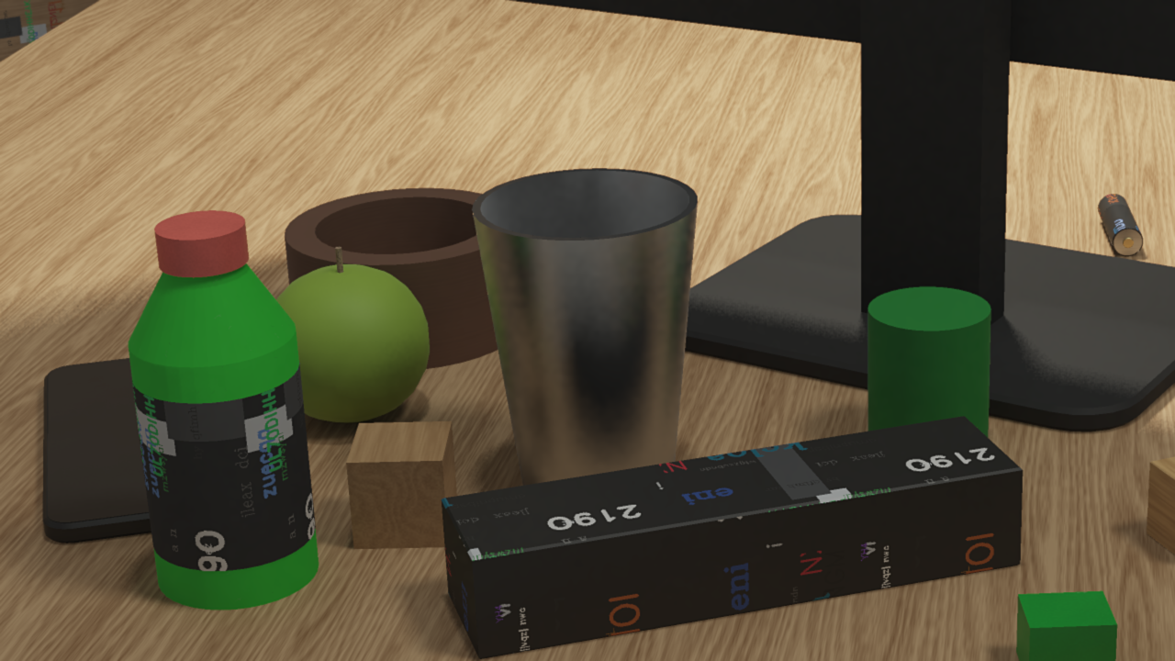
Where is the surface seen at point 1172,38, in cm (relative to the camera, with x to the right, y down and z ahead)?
(22.8, -11.4, 90.3)

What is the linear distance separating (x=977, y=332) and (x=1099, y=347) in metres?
0.111

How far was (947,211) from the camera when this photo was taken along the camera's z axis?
0.955m

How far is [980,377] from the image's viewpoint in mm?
867

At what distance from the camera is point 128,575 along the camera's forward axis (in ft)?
2.688

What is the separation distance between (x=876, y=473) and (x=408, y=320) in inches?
8.64

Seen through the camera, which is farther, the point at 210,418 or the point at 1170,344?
the point at 1170,344

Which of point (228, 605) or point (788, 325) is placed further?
point (788, 325)

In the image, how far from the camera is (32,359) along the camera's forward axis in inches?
39.96

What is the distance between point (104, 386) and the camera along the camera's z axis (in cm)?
96.1

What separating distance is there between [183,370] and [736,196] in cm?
47.5

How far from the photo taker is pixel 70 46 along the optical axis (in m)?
1.531

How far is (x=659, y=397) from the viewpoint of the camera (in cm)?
83.8

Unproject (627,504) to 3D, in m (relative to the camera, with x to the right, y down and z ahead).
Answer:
(0.013, 0.058, 0.770)

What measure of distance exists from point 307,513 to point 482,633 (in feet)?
0.292

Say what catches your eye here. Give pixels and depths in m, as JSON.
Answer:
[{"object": "box", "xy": [729, 534], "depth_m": 0.761}, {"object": "battery", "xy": [1120, 225], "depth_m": 1.073}]

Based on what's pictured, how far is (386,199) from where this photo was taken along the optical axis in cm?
104.7
